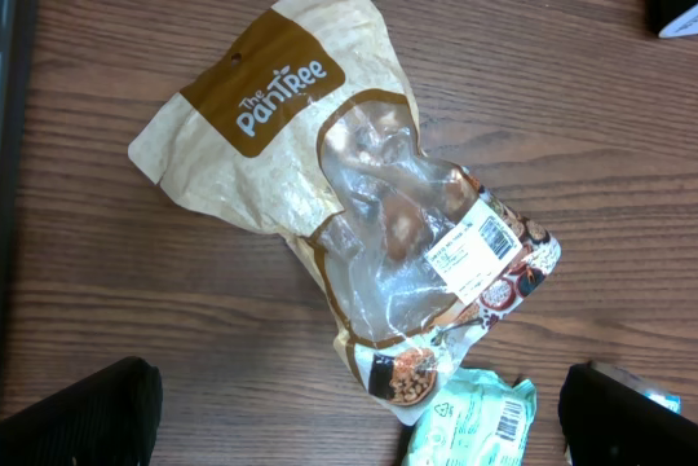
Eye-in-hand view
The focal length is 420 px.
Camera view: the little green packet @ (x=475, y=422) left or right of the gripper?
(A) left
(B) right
B
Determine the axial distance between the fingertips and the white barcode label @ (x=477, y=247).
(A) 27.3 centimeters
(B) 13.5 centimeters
B
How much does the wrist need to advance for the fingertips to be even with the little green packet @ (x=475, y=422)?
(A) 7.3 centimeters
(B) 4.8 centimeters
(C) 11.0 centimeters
C
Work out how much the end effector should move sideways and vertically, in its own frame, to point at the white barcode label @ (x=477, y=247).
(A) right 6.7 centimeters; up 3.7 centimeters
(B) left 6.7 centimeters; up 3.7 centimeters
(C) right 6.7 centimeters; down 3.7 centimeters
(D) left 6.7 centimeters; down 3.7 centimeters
C
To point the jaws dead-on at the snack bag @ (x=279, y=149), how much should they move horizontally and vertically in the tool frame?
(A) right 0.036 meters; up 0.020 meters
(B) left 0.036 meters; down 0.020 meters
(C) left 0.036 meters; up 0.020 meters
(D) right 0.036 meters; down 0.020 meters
C
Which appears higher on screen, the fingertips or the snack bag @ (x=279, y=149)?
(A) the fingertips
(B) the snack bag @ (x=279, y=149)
B
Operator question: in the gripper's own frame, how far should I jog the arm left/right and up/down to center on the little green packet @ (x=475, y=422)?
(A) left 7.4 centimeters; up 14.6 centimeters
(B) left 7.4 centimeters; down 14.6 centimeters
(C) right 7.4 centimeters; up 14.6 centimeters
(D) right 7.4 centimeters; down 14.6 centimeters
D
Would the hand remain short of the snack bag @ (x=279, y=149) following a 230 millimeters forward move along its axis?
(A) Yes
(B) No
B
